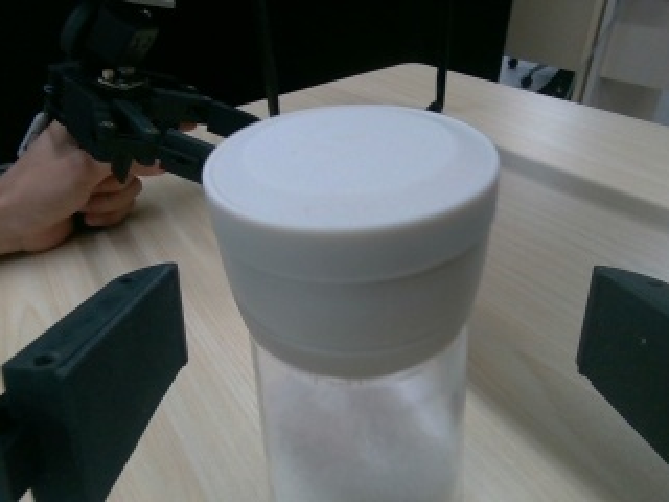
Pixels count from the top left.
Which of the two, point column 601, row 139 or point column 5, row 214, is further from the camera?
Point column 601, row 139.
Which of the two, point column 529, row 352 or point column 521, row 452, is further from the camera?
Point column 529, row 352.
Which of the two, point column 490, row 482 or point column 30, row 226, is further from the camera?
Point column 30, row 226.
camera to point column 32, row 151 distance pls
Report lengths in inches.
8.2 in.
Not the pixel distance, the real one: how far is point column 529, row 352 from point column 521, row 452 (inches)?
1.6 in.
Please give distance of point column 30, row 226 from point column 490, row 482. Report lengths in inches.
8.6 in.
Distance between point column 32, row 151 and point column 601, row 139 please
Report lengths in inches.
13.2 in.
